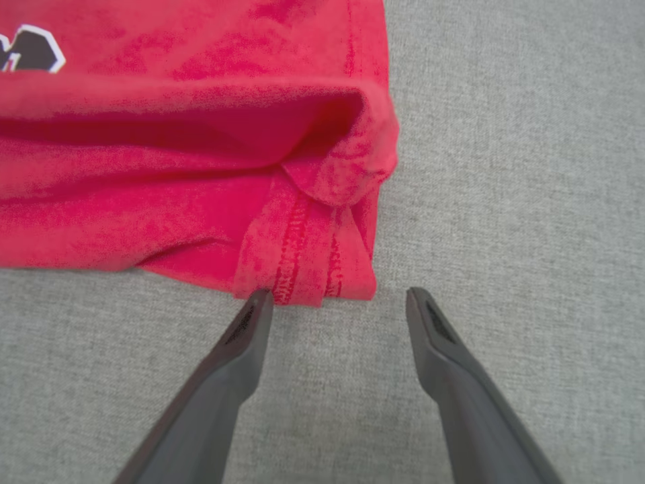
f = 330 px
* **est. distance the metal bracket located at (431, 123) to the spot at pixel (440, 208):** can't see any metal bracket
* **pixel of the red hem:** (308, 269)
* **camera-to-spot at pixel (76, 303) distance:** 117 mm
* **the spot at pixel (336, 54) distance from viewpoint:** 149 mm
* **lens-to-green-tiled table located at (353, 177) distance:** no green-tiled table visible
